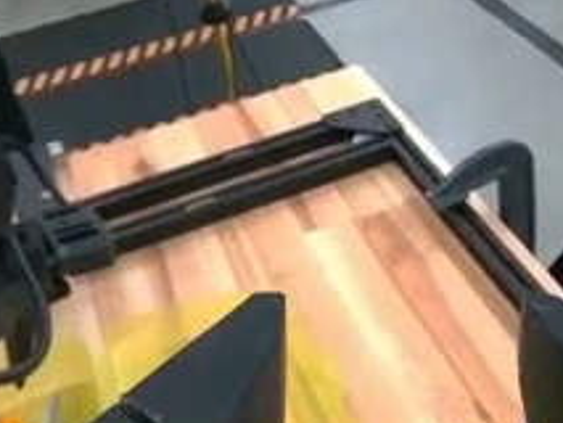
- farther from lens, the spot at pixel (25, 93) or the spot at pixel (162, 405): The spot at pixel (25, 93)
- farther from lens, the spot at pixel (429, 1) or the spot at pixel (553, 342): The spot at pixel (429, 1)
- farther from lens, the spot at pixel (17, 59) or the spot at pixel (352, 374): The spot at pixel (17, 59)
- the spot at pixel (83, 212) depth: 20.0 inches
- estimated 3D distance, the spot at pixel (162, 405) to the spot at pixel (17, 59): 118.0 inches
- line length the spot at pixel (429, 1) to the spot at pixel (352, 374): 94.6 inches
